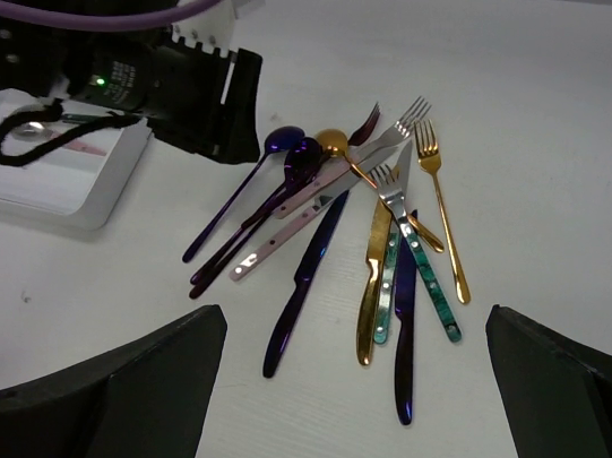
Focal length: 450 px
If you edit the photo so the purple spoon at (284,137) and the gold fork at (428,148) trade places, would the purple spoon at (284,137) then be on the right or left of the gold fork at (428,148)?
Right.
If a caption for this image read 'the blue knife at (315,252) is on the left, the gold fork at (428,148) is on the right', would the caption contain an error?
No.
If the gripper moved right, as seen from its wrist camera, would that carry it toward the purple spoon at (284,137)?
No.
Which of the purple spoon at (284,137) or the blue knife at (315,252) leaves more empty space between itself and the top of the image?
The blue knife.
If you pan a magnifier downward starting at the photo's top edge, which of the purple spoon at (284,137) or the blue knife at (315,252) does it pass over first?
The purple spoon.
